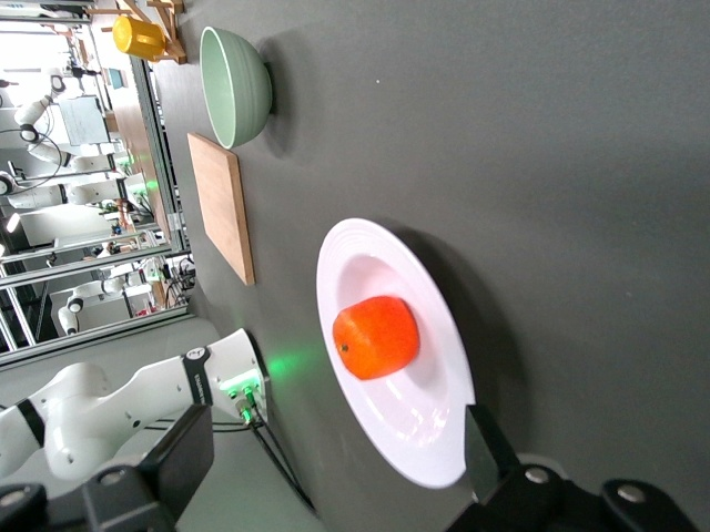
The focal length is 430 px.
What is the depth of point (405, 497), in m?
0.436
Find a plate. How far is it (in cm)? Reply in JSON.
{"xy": [407, 410], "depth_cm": 36.2}
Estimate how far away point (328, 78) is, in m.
0.379
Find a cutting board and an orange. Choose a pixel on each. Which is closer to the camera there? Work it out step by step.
Cutting board: at (215, 165), depth ~ 76.9 cm
Orange: at (375, 333), depth ~ 32.1 cm
Depths: 32.1 < 76.9
Closer to the camera: orange
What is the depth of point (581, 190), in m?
0.198
